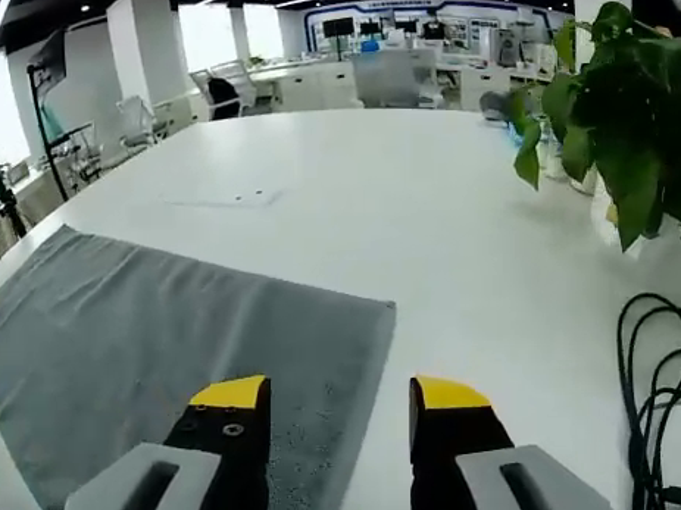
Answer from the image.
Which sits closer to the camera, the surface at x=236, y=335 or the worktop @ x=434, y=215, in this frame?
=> the surface at x=236, y=335
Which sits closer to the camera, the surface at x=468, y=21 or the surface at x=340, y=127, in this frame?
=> the surface at x=340, y=127
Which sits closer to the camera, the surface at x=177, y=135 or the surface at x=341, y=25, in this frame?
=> the surface at x=177, y=135
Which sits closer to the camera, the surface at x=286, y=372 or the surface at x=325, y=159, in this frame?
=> the surface at x=286, y=372
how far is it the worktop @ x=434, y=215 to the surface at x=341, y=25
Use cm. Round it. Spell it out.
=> five hundred eighty-six centimetres
